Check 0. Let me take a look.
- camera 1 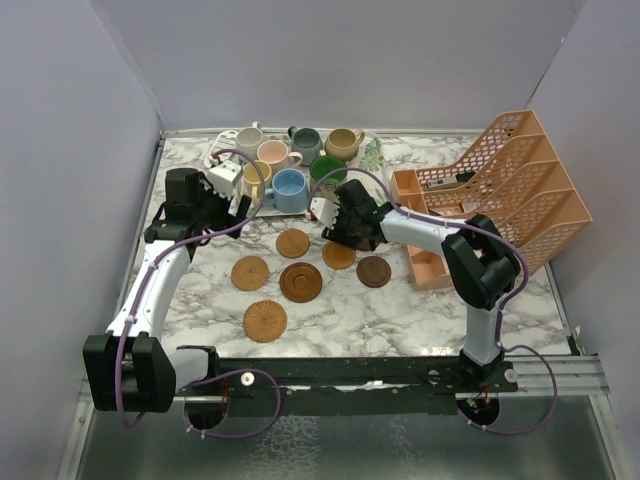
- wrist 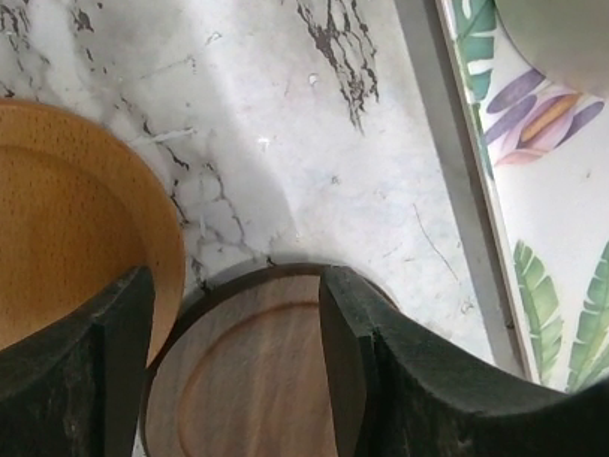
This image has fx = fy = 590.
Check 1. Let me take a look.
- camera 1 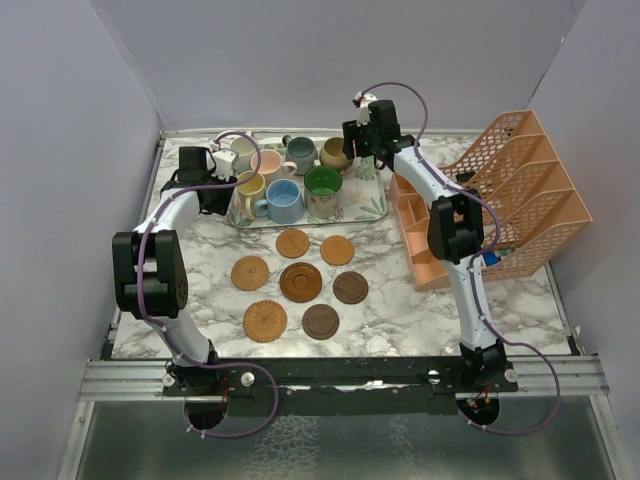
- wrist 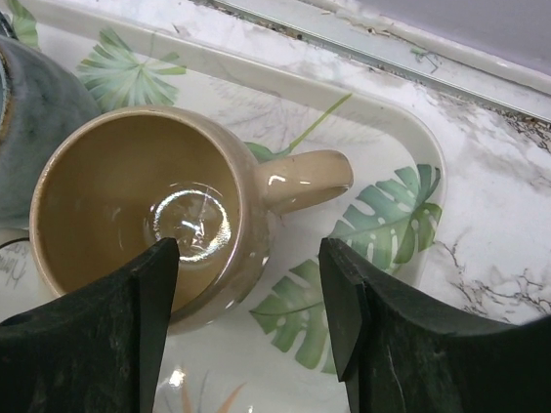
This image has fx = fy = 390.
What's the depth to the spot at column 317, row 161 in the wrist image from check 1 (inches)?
6.2 in
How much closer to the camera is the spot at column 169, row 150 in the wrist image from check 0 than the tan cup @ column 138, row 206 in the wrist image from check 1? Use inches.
1.5 in
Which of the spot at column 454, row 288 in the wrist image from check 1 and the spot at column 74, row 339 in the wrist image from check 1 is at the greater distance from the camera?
the spot at column 454, row 288 in the wrist image from check 1
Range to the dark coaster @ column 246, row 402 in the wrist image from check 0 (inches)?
7.1 in
